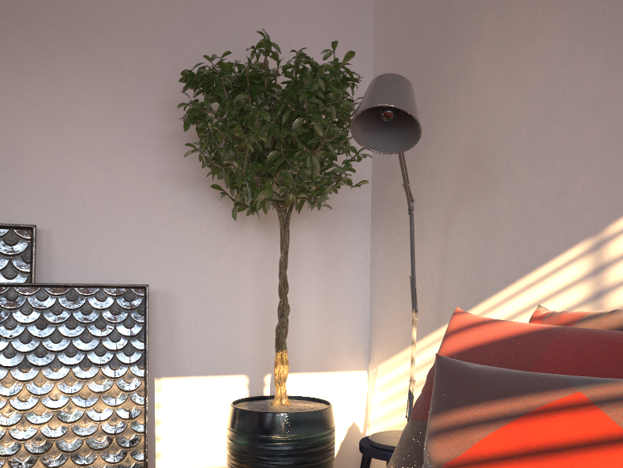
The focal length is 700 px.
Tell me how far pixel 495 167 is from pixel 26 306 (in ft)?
5.94

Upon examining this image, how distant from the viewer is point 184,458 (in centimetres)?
300

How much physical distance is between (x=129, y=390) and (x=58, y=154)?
101 cm

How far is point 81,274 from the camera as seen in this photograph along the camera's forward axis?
2906 mm

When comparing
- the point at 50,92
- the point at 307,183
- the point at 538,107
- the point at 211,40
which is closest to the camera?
the point at 538,107

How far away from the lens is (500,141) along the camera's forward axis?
243cm

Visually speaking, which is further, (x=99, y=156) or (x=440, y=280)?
(x=99, y=156)

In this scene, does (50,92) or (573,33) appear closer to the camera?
(573,33)

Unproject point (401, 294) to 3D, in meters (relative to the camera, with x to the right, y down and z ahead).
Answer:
(0.40, 0.27, 3.06)

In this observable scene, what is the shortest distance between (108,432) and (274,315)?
0.89 m

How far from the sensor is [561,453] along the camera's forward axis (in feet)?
3.33

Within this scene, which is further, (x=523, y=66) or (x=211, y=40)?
(x=211, y=40)

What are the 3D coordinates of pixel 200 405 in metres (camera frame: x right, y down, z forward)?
(-0.49, 0.75, 3.04)

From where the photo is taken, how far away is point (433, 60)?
114 inches

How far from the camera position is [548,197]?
2182 mm

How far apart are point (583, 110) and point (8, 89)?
2.17 m

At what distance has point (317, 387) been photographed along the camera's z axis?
3.24 m

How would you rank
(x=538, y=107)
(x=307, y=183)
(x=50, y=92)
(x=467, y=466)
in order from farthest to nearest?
(x=50, y=92), (x=307, y=183), (x=538, y=107), (x=467, y=466)

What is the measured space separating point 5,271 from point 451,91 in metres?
1.86

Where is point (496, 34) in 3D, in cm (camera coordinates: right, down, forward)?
(65, -70, 249)

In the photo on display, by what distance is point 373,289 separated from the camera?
131 inches

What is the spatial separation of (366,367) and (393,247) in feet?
2.03

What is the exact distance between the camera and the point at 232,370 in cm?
310
